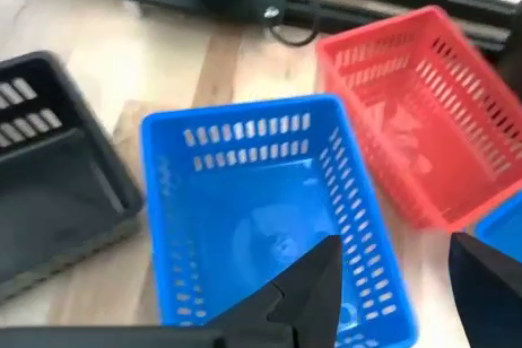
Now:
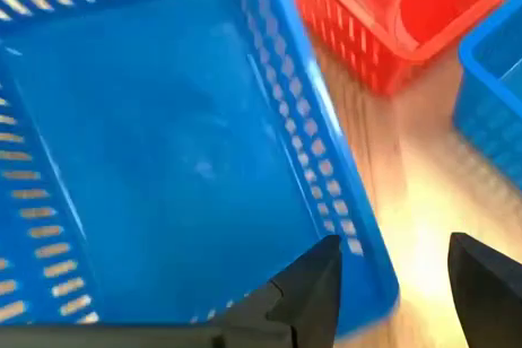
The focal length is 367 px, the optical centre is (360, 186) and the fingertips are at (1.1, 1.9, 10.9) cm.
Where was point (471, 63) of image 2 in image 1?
[482, 237]
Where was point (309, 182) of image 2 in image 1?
[356, 277]
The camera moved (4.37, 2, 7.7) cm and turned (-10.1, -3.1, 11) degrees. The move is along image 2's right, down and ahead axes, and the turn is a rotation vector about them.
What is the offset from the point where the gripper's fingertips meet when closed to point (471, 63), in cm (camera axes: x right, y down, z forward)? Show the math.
In image 1: (482, 237)
Lens distortion: small
With the camera's turn undone = (482, 237) rotated by (10.1, 3.1, -11) degrees = (505, 146)
Disparity in y = 146 − 63 = 83 px
Pixels from centre = 146 − 186 = -40 px
Depth = (focal length × move down − pixels from centre × move ahead) / disparity = (367 × 2 − (-40) × 7.7) / 83 = (734 − (-308)) / 83 = 1042 / 83 = 12.6 cm
Right of the camera = (x − centre x) × depth / focal length = (471 − 360) × 12.6 / 367 = 3.8 cm
Down from the camera = (y − centre y) × depth / focal length = (63 − 186) × 12.6 / 367 = -4.2 cm
From the fingertips = (right, down, depth) − fingertips = (3.8, -4.2, 12.6) − (1.1, 1.9, 10.9) = (2.7, -6.1, 1.7) cm
Is that point where the fingertips would close? no
